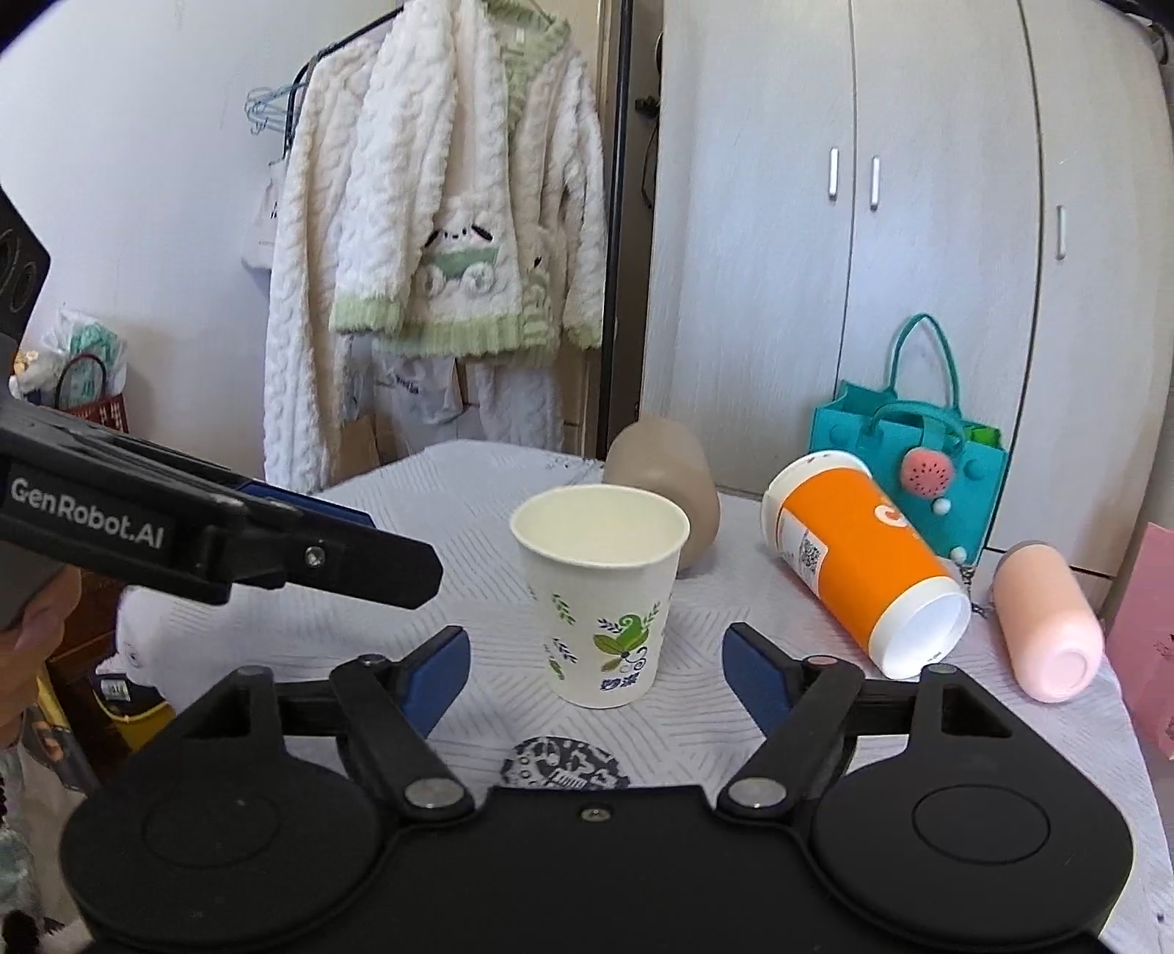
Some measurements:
To shift a zoomed-in viewing window from the orange cup at [829, 521] over to the white paper cup at [617, 607], would the window move right or left?
[A] left [B] right
=> [A] left
I want a half-size crop that includes the part of the teal bag at [939, 465]. Which half do I discard, left or right?
[A] right [B] left
=> [B] left
Pulling the teal bag at [939, 465] to centre it in the picture: is the leading edge its right or left side?
[A] left [B] right
=> [A] left
Towing the orange cup at [829, 521] and the white paper cup at [617, 607] away from the lens together, is the white paper cup at [617, 607] the trailing one?
[A] yes [B] no
=> [A] yes
